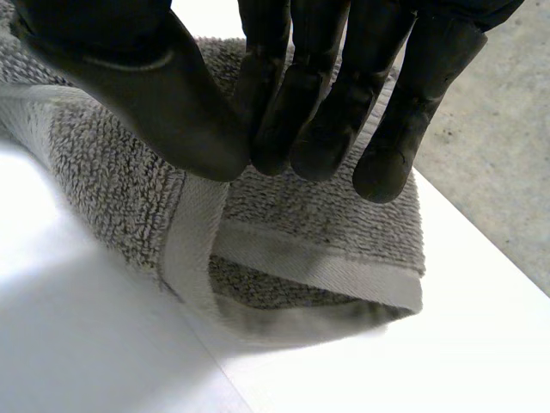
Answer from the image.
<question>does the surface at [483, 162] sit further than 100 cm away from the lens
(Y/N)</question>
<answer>N</answer>
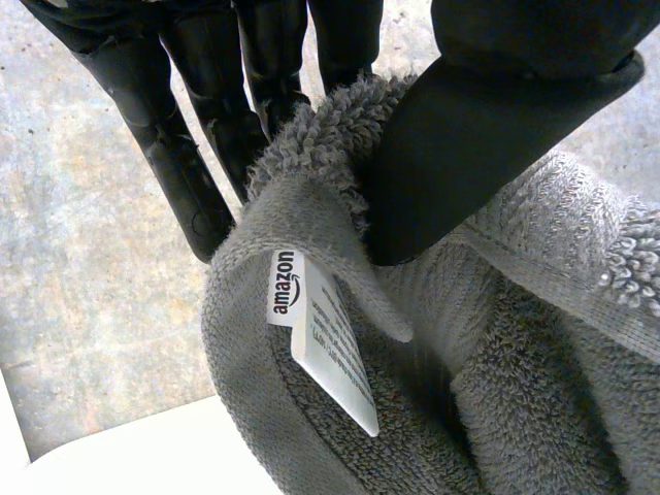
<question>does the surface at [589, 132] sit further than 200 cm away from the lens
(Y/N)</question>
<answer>N</answer>
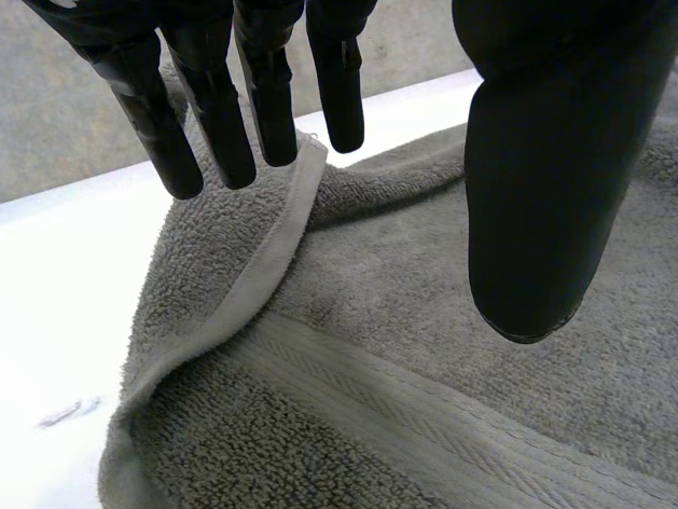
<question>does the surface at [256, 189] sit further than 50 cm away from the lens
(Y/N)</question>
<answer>N</answer>
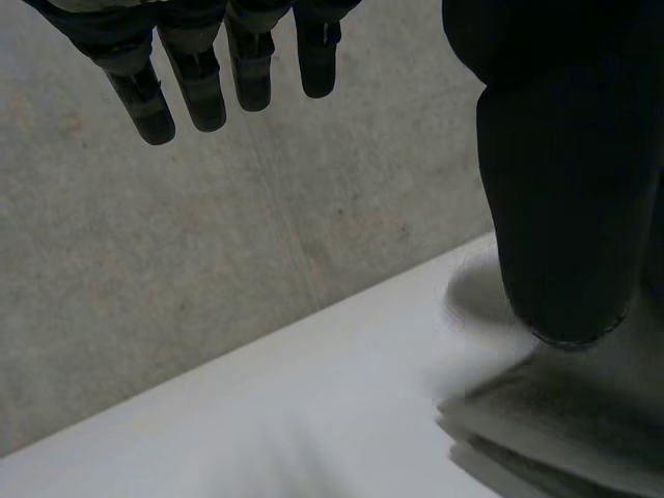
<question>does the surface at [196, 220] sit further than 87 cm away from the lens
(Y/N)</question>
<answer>N</answer>
